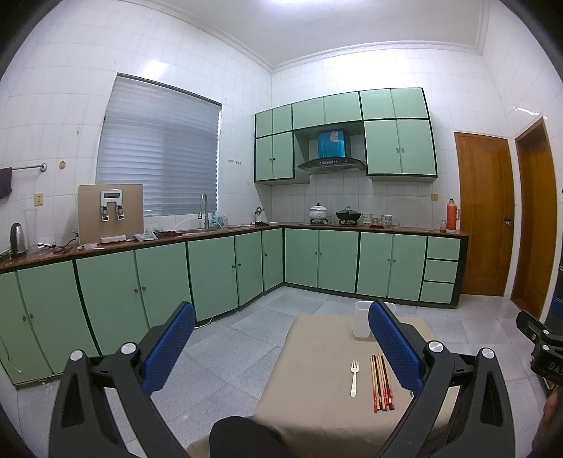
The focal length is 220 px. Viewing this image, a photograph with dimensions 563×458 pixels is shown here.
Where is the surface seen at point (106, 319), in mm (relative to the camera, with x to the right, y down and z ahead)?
(-1087, 495, 952)

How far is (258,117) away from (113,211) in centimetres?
235.6

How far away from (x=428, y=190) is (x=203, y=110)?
278.3 centimetres

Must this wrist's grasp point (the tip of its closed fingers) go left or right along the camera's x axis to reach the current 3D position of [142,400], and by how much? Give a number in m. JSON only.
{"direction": "left", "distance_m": 0.048}

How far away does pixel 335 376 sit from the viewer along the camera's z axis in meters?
0.50

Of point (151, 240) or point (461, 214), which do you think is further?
point (461, 214)

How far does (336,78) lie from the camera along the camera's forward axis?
2.42 metres

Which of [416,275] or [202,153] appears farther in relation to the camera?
[202,153]

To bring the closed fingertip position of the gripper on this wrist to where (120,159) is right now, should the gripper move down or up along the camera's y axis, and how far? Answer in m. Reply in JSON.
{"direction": "up", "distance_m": 0.720}

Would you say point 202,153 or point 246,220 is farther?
point 246,220

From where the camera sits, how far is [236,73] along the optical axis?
7.667 ft

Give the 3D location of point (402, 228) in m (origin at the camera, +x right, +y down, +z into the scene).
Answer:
(1.282, -0.117, 2.018)

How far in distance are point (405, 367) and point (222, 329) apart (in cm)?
176.6

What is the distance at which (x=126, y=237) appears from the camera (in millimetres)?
1269

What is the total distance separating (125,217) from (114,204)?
0.433 feet

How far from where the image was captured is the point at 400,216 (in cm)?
230.7

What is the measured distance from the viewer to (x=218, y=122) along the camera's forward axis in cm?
226.4

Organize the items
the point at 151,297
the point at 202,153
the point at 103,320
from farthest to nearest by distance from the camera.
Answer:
1. the point at 202,153
2. the point at 151,297
3. the point at 103,320

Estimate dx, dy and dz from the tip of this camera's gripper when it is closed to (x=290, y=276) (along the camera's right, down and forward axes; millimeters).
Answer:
(114, 419, 2517)

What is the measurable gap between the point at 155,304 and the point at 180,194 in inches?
45.56

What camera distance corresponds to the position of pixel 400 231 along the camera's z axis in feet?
6.18

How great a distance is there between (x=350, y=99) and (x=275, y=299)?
2.43 meters

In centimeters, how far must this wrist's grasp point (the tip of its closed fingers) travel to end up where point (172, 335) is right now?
6.9

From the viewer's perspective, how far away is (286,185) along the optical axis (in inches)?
122.97

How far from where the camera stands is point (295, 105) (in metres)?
2.40

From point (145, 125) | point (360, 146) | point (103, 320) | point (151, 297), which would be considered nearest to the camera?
point (103, 320)

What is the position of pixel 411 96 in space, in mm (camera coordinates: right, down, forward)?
(1401, -1539, 1622)
